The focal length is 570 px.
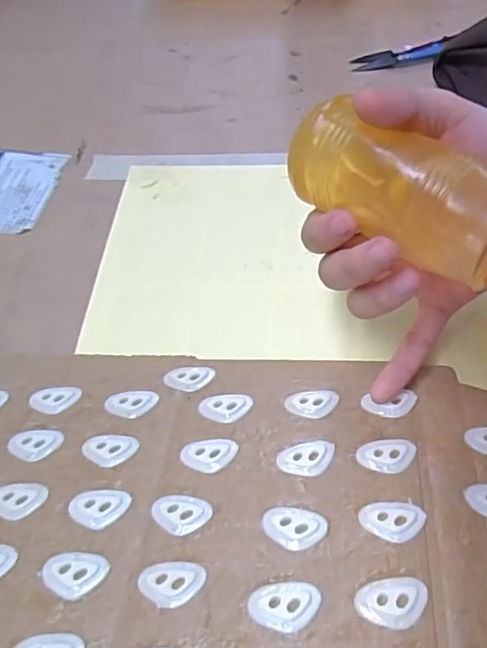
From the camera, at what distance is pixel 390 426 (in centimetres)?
26.6

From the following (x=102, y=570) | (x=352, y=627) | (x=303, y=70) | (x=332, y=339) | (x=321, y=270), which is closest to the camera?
(x=352, y=627)

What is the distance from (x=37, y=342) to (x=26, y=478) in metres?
0.09

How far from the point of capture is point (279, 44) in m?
0.45

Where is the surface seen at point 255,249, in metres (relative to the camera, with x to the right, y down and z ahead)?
(0.009, -0.047, 0.352)

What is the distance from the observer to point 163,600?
8.84 inches

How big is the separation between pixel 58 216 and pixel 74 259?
0.04 m

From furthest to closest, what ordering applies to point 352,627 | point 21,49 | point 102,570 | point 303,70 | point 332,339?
1. point 21,49
2. point 303,70
3. point 332,339
4. point 102,570
5. point 352,627

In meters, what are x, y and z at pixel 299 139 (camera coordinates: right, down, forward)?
(0.025, -0.080, 0.244)

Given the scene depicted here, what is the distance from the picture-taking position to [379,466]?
0.821ft

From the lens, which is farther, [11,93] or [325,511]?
[11,93]

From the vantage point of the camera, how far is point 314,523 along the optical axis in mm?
236

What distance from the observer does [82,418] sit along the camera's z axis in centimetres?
29.3

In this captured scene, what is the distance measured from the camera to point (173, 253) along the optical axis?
0.36m

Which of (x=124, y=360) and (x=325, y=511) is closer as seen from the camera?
(x=325, y=511)

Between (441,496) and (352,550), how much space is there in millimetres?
45

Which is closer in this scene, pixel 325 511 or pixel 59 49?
pixel 325 511

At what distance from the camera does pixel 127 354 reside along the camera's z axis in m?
0.33

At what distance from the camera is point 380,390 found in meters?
0.27

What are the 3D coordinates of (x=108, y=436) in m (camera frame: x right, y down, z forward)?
(-0.063, 0.053, 0.282)

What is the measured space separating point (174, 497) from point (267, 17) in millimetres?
400

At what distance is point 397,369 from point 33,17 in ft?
1.43

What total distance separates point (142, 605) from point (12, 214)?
0.27 metres
